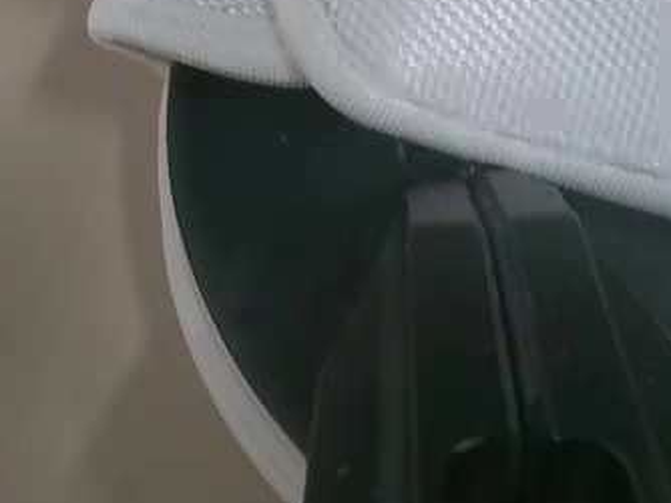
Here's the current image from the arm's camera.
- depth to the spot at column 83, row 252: 12 cm.
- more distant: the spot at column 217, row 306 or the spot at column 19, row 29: The spot at column 19, row 29.
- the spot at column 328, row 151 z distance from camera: 10 cm.
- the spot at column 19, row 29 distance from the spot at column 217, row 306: 7 cm.
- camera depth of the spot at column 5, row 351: 12 cm.
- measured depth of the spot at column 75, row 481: 11 cm.
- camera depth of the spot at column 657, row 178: 10 cm.
